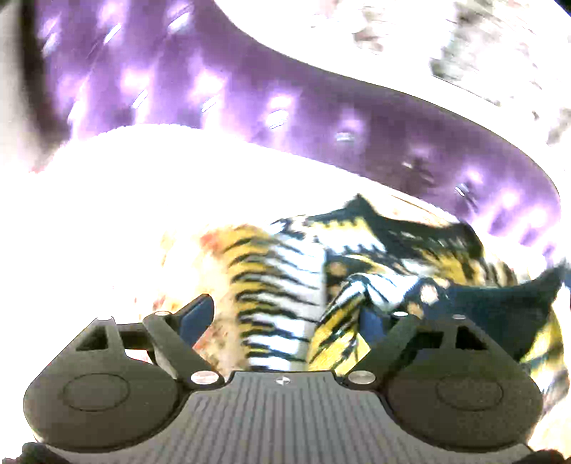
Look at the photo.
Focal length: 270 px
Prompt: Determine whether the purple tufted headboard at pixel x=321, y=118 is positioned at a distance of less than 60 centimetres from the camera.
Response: Yep.

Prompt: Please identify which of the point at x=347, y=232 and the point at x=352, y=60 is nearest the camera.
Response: Between the point at x=347, y=232 and the point at x=352, y=60, the one more in the foreground is the point at x=347, y=232.

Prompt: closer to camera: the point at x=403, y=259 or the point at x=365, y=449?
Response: Of the two, the point at x=403, y=259 and the point at x=365, y=449, the one nearest the camera is the point at x=365, y=449.

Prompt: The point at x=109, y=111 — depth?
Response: The point at x=109, y=111 appears at a camera distance of 26 centimetres.

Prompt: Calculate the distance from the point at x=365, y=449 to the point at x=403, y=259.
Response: The direct distance between the point at x=365, y=449 and the point at x=403, y=259 works out to 21 centimetres.

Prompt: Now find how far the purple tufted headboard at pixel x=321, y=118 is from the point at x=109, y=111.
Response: Measured in 3D, the distance from the point at x=109, y=111 to the purple tufted headboard at pixel x=321, y=118 is 28 centimetres.

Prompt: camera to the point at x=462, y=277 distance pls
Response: The range from the camera to the point at x=462, y=277 is 22 centimetres.

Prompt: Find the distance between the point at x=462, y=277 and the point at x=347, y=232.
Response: The distance separating the point at x=462, y=277 and the point at x=347, y=232 is roughly 13 centimetres.

